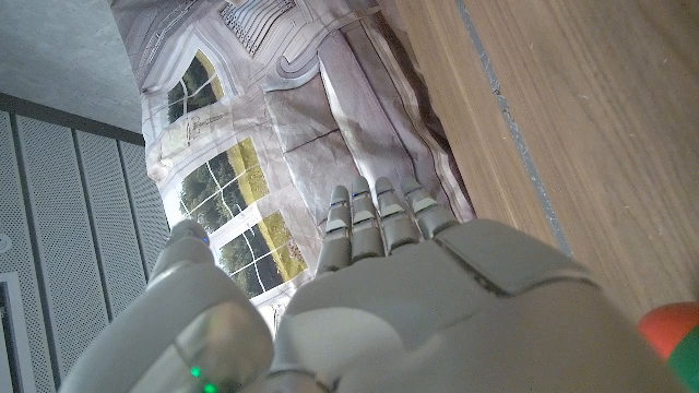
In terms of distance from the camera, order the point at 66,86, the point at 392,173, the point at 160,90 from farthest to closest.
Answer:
the point at 66,86 > the point at 160,90 > the point at 392,173

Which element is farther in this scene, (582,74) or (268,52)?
(268,52)

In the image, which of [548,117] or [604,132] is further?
[548,117]

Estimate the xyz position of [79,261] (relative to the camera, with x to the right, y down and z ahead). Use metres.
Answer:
(-1.152, 0.237, 1.064)

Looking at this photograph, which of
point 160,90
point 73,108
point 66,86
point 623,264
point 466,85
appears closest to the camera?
point 623,264

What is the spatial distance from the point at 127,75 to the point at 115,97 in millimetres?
174

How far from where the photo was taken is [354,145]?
593 millimetres

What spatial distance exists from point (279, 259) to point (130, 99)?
1309mm

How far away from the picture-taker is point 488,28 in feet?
0.865

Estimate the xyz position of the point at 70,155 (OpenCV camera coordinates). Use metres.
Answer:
(-1.302, -0.204, 1.165)

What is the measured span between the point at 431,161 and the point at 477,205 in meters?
0.147

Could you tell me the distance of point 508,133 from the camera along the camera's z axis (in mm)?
300

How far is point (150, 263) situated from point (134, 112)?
2.532ft

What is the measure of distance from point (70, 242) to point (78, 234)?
4.4 cm

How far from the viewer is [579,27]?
0.556 feet

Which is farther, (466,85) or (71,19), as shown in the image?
(71,19)

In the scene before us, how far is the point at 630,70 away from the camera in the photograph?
0.149 meters

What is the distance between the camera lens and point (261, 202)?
0.591 meters

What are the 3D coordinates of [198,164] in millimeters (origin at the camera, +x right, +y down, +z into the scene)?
(-378, -90, 633)

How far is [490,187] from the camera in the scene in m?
0.401

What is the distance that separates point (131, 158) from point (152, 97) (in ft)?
2.903

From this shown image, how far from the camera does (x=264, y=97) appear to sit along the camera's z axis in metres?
0.655

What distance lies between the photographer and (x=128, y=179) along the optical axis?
1370 millimetres
